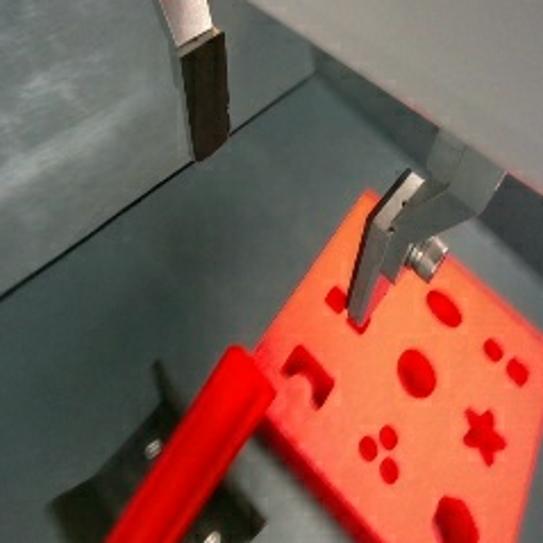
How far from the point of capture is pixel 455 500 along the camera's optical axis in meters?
0.285

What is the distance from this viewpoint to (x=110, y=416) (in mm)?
315

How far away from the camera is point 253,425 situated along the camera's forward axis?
0.234 meters

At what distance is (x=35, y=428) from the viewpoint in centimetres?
30.2

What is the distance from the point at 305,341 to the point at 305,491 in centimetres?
10.1

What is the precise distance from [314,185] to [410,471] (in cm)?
28.5

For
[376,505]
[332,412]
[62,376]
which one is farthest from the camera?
[62,376]

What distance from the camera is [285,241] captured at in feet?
1.405

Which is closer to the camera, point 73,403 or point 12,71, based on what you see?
point 73,403

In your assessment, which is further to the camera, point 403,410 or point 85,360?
point 85,360

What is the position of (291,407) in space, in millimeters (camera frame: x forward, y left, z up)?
(294, -17, -85)

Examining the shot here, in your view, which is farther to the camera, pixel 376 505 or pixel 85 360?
pixel 85 360

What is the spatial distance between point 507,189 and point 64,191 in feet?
1.718

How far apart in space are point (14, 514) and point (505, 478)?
1.320ft

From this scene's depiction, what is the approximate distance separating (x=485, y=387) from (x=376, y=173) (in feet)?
0.838

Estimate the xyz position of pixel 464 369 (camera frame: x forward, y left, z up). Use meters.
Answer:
(0.335, -0.181, -0.069)

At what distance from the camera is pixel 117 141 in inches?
15.61

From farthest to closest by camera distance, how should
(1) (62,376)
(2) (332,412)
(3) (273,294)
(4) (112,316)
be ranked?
(3) (273,294) → (4) (112,316) → (1) (62,376) → (2) (332,412)

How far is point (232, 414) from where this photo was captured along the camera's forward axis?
0.246 meters

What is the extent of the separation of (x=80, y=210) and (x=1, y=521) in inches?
8.89

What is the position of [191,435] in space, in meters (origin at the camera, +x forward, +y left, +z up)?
(0.246, 0.056, -0.087)

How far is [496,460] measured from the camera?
30.2 cm

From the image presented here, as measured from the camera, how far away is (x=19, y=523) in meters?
0.272
